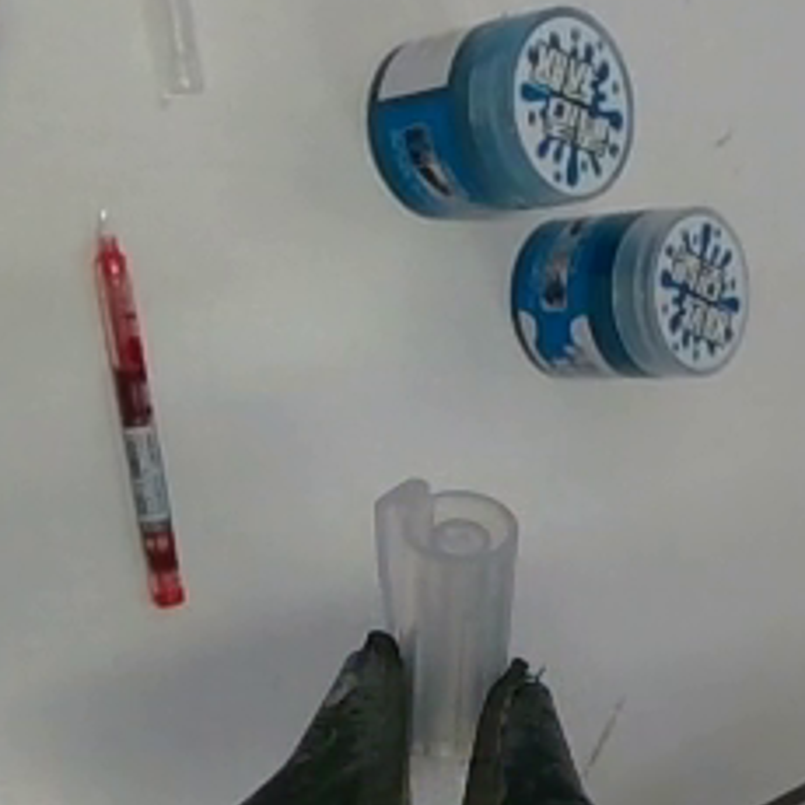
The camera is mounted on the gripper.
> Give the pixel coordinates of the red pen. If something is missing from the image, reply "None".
(134, 428)
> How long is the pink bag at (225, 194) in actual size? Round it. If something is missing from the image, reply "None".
None
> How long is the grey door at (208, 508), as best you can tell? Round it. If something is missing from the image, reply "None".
None
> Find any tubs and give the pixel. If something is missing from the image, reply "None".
(505, 113)
